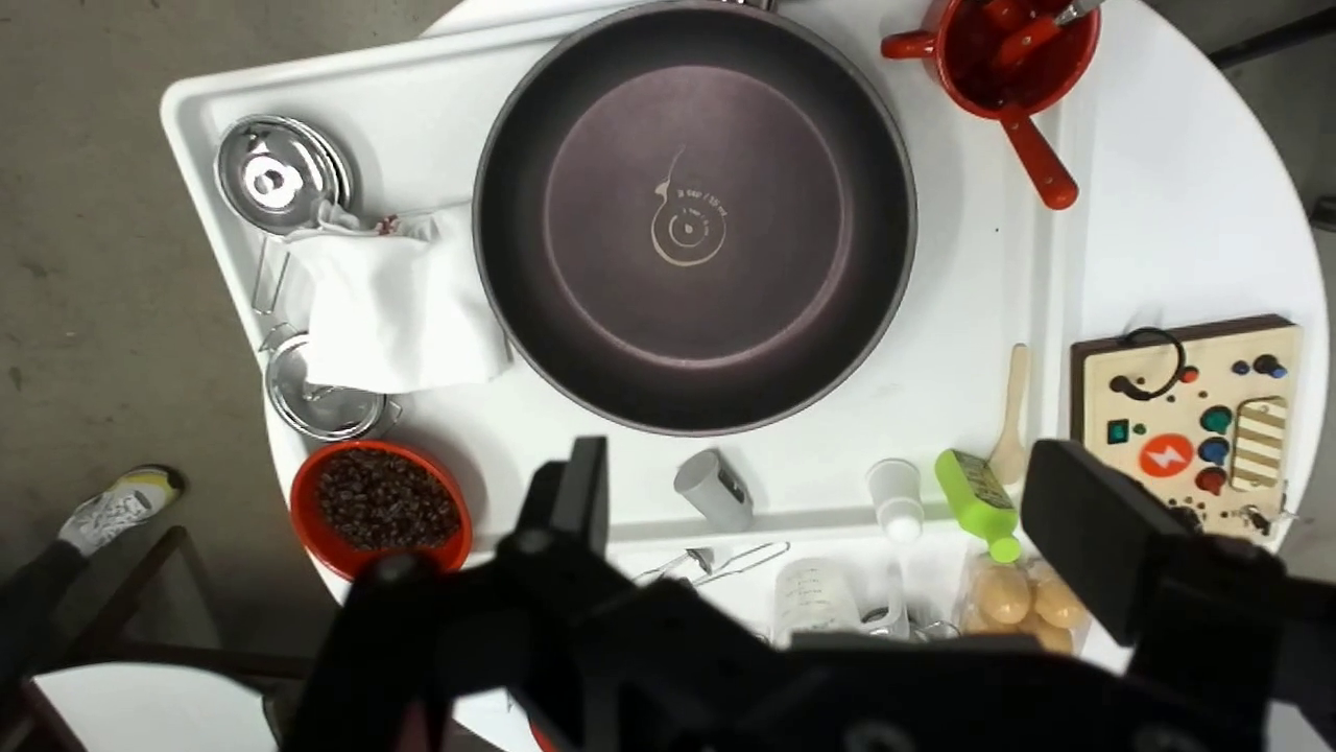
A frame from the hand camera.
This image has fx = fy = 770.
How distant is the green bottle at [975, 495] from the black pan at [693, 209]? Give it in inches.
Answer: 11.9
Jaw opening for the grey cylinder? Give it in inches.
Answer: 1.8
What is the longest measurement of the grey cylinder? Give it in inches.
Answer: 3.1
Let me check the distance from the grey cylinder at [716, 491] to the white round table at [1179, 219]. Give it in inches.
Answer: 15.9
